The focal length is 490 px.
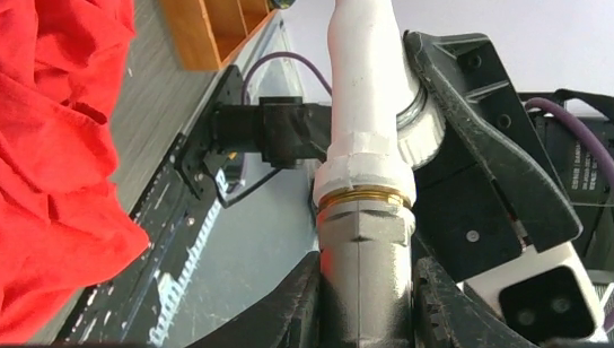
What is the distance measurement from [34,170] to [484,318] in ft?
1.162

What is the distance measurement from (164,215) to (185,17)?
8.53 inches

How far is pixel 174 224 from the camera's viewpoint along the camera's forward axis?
58.2cm

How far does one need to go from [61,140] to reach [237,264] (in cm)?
39.8

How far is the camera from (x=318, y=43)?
90.7 centimetres

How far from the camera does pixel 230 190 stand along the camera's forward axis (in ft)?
2.339

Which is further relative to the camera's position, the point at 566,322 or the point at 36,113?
the point at 36,113

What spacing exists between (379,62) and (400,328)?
0.077 m

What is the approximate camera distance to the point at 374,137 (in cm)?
13.5

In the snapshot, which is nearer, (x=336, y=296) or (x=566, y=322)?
(x=336, y=296)

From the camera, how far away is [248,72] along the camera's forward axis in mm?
759

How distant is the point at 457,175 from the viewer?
22.6 centimetres

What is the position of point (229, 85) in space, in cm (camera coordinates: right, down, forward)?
(-10.2, -12.0, 69.5)

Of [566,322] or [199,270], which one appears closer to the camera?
[566,322]

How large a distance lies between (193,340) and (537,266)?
50.1cm

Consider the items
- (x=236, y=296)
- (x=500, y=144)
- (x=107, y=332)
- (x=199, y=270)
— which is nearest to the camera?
(x=500, y=144)

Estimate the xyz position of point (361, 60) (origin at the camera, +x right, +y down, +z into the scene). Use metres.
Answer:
(0.016, -0.033, 0.145)

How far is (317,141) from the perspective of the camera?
0.586 m

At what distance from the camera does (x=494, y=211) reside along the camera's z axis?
0.222m

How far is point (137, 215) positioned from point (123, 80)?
0.438 feet

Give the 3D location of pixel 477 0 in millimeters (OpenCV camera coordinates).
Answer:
(274, -278, 768)

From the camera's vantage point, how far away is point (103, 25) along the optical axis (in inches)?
15.32

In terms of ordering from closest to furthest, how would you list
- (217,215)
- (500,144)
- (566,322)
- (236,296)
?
(500,144) < (566,322) < (217,215) < (236,296)
